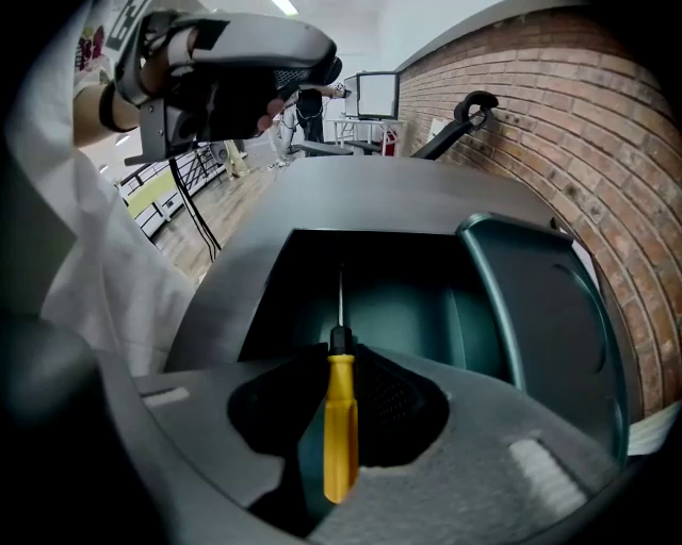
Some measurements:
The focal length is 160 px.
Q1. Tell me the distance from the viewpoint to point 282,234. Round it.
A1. 20 centimetres

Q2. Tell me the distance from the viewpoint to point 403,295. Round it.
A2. 14 centimetres

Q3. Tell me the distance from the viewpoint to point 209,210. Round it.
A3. 167 centimetres

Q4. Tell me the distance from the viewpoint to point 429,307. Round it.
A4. 13 centimetres

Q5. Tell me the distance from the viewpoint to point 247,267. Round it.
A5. 17 centimetres

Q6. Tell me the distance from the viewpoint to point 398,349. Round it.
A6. 11 centimetres

